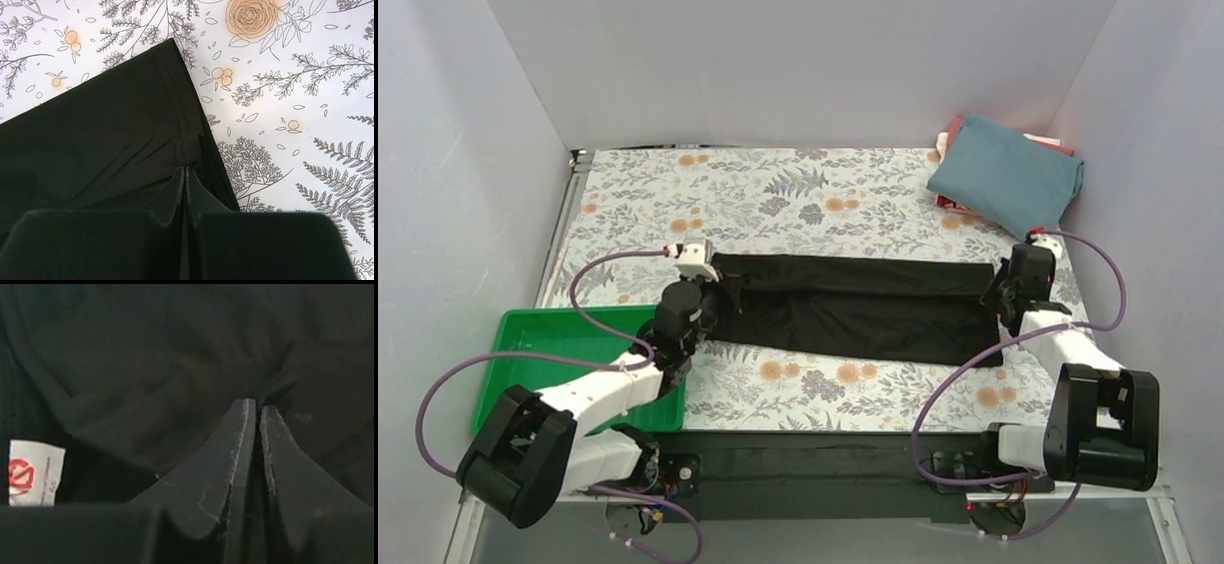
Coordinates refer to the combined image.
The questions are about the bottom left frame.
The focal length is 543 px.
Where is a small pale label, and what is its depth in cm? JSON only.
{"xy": [36, 473], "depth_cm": 22.5}
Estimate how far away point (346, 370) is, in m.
0.298
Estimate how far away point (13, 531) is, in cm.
3.3
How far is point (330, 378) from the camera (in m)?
0.292
